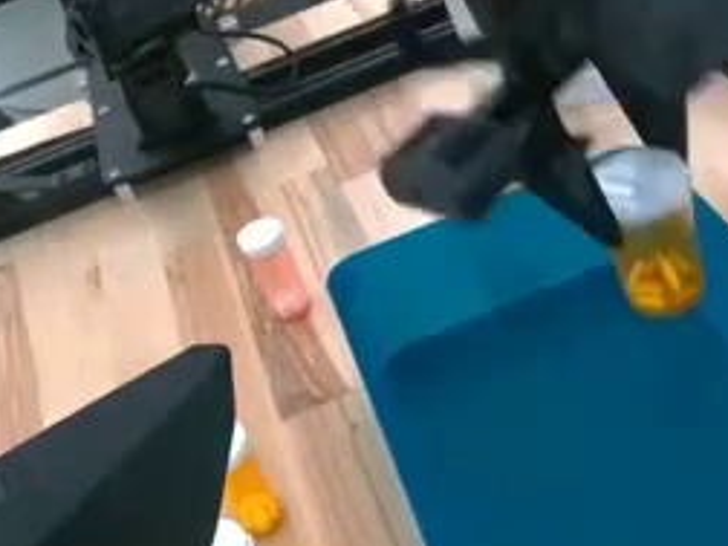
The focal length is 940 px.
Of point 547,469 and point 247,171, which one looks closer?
point 547,469

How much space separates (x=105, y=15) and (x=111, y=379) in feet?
0.801

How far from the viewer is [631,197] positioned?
393 mm

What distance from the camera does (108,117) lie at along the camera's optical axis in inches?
31.40

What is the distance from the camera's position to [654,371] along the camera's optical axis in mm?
470

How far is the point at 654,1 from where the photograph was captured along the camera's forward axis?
300 mm

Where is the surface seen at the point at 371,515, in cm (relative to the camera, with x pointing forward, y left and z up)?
(46.0, -0.4, -11.6)

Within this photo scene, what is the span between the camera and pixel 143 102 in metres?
0.722

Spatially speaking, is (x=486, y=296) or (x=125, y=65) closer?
(x=486, y=296)

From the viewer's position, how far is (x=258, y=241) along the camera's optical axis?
544 mm

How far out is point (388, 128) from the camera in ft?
2.359

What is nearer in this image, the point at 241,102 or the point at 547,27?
the point at 547,27

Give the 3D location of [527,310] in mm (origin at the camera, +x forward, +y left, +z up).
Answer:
(525, -92, -21)

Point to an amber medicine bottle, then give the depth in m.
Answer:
(657, 244), 0.403 m

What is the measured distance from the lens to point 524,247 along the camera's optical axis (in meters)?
0.511

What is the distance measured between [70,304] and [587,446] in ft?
1.250

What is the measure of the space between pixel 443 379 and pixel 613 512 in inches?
4.79

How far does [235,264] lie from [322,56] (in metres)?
0.243
